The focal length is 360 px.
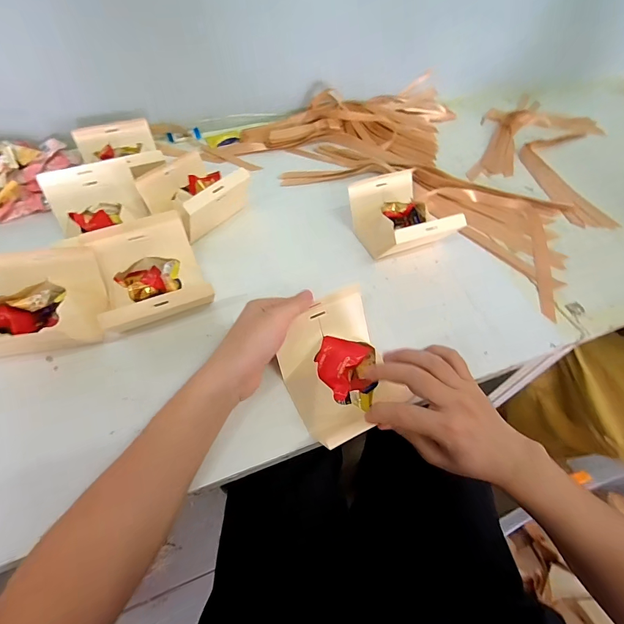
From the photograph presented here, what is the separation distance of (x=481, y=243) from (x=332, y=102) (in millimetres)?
441

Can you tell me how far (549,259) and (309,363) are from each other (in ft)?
1.463

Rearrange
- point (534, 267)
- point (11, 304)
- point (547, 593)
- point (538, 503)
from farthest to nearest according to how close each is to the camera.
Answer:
point (547, 593) > point (534, 267) > point (11, 304) > point (538, 503)

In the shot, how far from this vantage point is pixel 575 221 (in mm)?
650

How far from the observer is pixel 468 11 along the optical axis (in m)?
1.061

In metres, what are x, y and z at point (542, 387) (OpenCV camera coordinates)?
(0.569, 0.186, 0.862)

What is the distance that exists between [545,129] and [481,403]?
793mm

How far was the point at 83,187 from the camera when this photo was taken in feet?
1.850

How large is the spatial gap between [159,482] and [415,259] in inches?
18.09

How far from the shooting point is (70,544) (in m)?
0.293

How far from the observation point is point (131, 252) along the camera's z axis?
1.635 ft

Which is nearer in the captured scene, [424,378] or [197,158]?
[424,378]

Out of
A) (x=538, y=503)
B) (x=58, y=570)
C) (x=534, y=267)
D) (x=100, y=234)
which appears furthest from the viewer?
(x=534, y=267)

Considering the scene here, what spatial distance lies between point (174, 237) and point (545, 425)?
38.09 inches

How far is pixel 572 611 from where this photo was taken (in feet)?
1.973

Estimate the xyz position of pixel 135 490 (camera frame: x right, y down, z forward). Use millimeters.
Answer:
(-151, 153, 312)

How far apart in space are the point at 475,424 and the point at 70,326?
1.533ft

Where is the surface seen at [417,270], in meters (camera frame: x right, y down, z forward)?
(0.169, -0.066, 0.563)

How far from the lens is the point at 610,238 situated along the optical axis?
2.038 ft

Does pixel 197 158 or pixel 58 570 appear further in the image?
pixel 197 158

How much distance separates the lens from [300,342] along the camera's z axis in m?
0.436

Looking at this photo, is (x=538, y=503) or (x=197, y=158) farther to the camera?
(x=197, y=158)

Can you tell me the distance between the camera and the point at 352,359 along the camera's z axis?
0.402 meters
